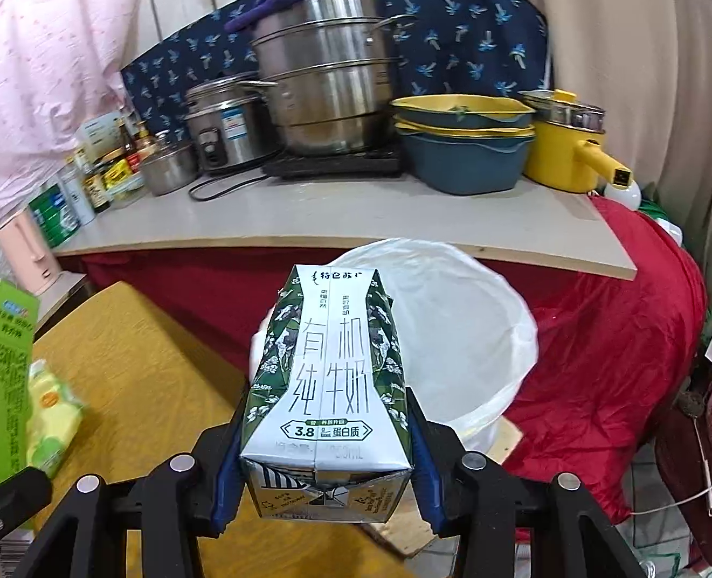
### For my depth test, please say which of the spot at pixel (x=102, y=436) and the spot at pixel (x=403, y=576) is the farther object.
The spot at pixel (x=102, y=436).

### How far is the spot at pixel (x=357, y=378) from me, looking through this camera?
103 mm.

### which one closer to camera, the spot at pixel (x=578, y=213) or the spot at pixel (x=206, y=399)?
The spot at pixel (x=206, y=399).

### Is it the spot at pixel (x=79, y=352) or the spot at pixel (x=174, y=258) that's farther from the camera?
The spot at pixel (x=174, y=258).

